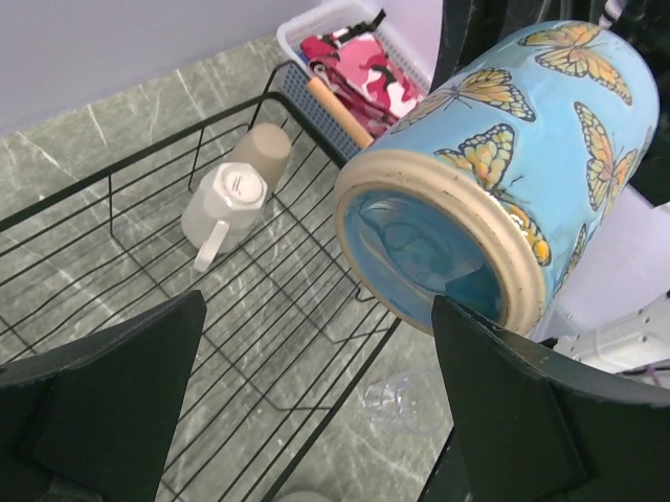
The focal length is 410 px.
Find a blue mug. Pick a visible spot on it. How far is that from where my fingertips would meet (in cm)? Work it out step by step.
Where the fingertips would meet: at (317, 302), depth: about 14.9 cm
Blue mug: at (475, 204), depth: about 11.6 cm
Forward = object depth - fingertip depth = 11.6 - 14.9 = -3.3 cm
Right of the fingertips: about 4.6 cm
Down from the fingertips: about -3.2 cm
Straight-line distance = sqrt(forward^2 + right^2 + down^2) = sqrt((-3.3)^2 + 4.6^2 + (-3.2)^2) = 6.5 cm
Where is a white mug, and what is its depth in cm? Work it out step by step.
Location: (224, 208)
Opposite edges: (196, 190), (243, 237)
Size in pixels = sqrt((243 - 196)^2 + (237 - 190)^2) = 66 px
Real size: about 7.4 cm
Distance = focal length * real size / size in pixels = 410 * 7.4 / 66 = 46.0 cm
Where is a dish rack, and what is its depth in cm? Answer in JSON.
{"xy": [101, 251], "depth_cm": 48.5}
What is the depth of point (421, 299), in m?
0.160
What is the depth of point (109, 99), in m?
0.560
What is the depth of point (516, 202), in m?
0.117
